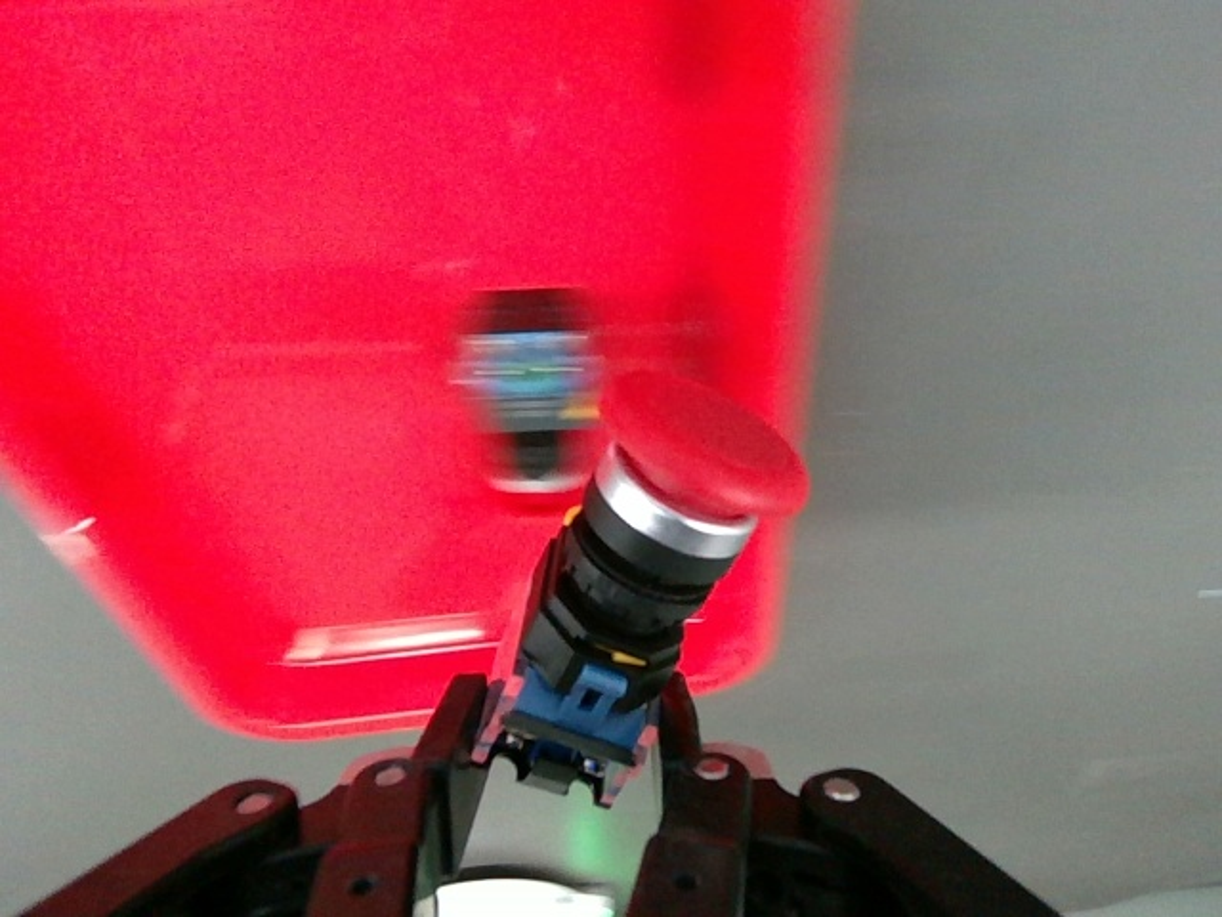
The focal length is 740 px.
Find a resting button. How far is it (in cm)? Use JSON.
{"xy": [531, 383], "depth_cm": 23.7}
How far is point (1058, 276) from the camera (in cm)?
26.3
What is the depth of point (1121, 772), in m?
0.535
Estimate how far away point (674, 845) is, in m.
0.092
